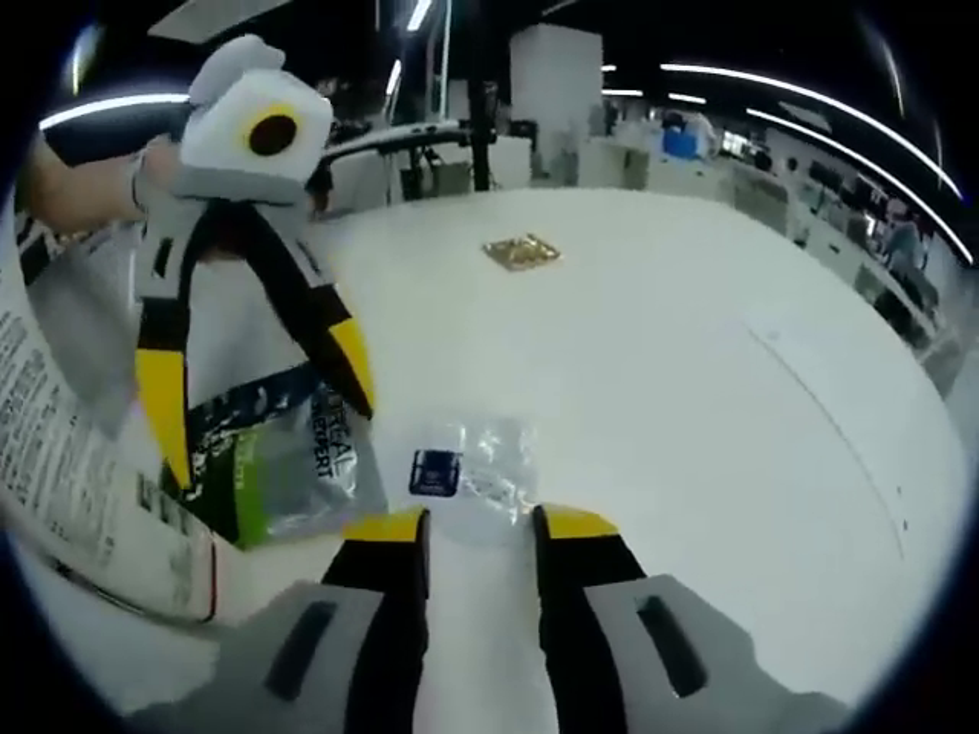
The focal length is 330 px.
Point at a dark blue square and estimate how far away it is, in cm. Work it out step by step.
Position in the image: (435, 473)
Edges: (411, 470), (459, 475)
Size in the image = √((459 - 411)² + (475 - 470)²) = 48 px
Actual size ≈ 2.2 cm
Distance = focal length × actual size / size in the image = 330 × 2.2 / 48 = 15.1 cm
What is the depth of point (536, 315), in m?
0.23
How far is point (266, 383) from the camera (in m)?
0.18
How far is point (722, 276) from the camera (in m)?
0.28
